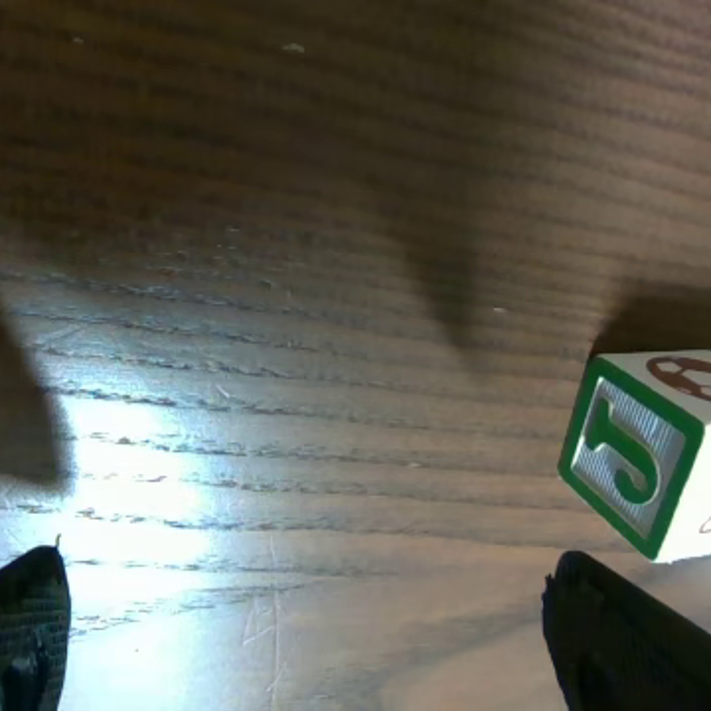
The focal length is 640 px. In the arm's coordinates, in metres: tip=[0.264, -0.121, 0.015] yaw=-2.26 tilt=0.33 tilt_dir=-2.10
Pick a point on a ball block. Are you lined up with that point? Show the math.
Ball block: at (688, 445)
Where the gripper would land: (258, 483)
Offset right in the image ≈ 0.056 m
Offset up in the image ≈ 0.020 m
Image right, in the arm's axes = (cos(yaw), sin(yaw)) = (cos(-2.26), sin(-2.26)) = (-0.636, -0.772)
Image up, in the arm's axes = (-sin(yaw), cos(yaw)) = (0.772, -0.636)
Move = offset right × image right + offset up × image up = 0.056 × (-0.636, -0.772) + 0.020 × (0.772, -0.636) = (-0.020, -0.056) m
New position = tip + move = (0.264, -0.121) + (-0.020, -0.056) = (0.244, -0.177) m
Distance to move = √((-0.020)² + (-0.056)²) = 0.059 m
Lined up (within 0.02 m)? 0.059 ≥ 0.02, so no
